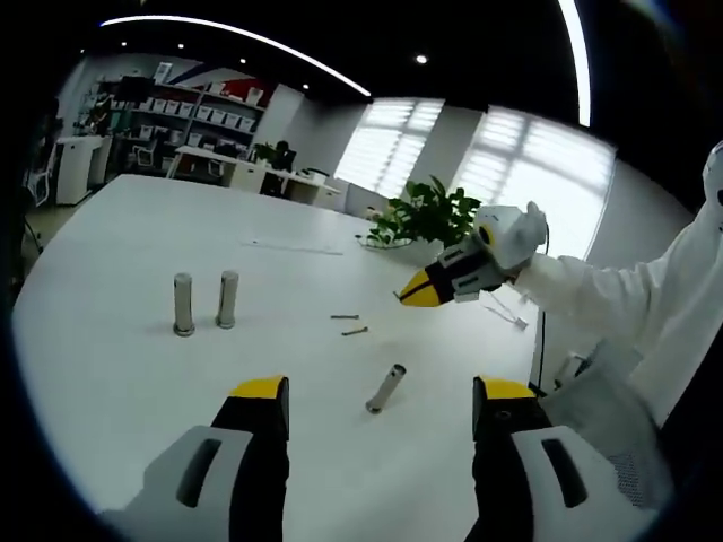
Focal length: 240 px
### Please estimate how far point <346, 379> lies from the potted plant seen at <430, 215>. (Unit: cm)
I'd say 79 cm.

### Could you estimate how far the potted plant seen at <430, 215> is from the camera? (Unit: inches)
Somewhere near 36 in.

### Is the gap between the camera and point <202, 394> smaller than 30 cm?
Yes.

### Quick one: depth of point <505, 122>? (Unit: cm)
I'd estimate 214 cm.

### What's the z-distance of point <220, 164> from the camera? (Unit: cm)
Looks like 298 cm.

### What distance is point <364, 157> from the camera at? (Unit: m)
Depth: 3.65 m.

